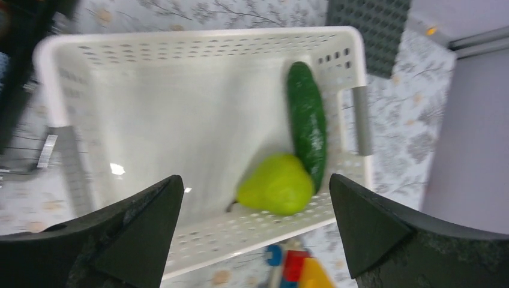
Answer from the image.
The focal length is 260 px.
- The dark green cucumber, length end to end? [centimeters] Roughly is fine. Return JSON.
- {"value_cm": 16}
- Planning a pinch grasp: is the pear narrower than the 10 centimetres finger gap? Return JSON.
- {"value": true}
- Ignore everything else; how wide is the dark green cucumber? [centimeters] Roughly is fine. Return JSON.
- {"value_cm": 4}
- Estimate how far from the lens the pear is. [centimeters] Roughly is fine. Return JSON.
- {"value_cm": 28}
